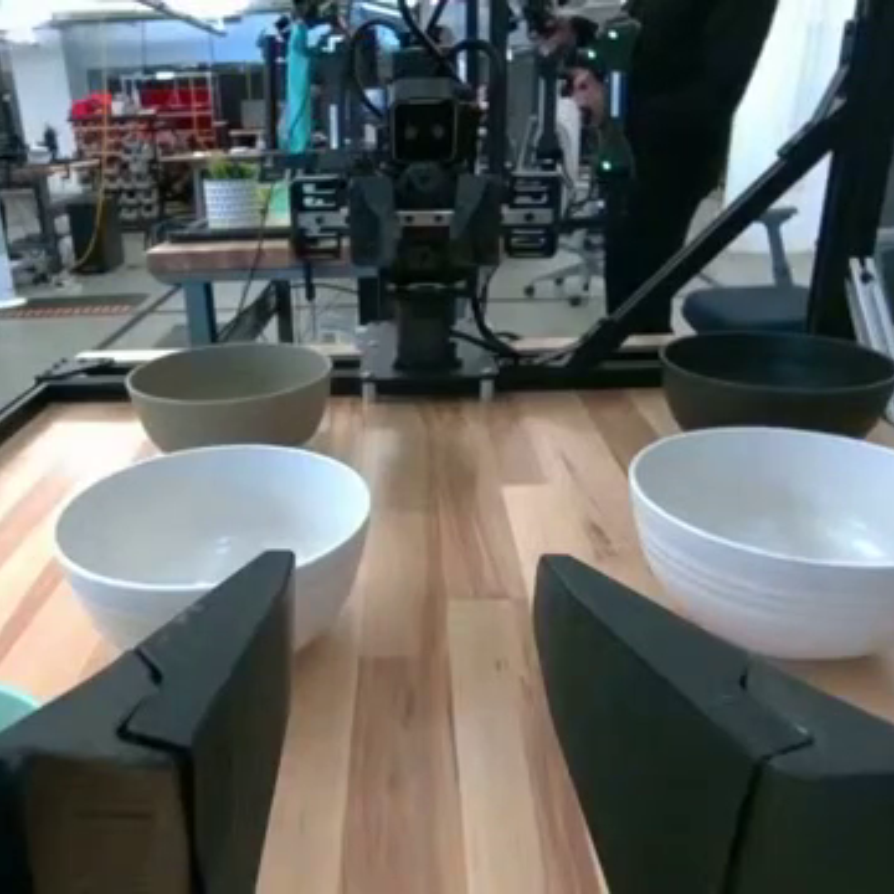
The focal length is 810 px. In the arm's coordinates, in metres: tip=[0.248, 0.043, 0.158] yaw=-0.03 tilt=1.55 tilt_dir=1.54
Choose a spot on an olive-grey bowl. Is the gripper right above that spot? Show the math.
Olive-grey bowl: at (237, 408)
Going straight down, the gripper lands: below the image
Error right in the image ≈ -0.099 m
Error up in the image ≈ 0.420 m
Image right, in the arm's axes = (cos(yaw), sin(yaw)) = (cos(-0.03), sin(-0.03)) = (1.000, -0.030)
Image up, in the arm's axes = (-sin(yaw), cos(yaw)) = (0.030, 1.000)
Move = error right × image right + error up × image up = -0.099 × (1.000, -0.030) + 0.420 × (0.030, 1.000) = (-0.086, 0.423) m
Goal = tip + move = (0.248, 0.043) + (-0.086, 0.423) = (0.162, 0.466) m
Length of the move = √((-0.086)² + 0.423²) = 0.432 m
Lined up (within 0.02 m)? 0.432 ≥ 0.02, so no
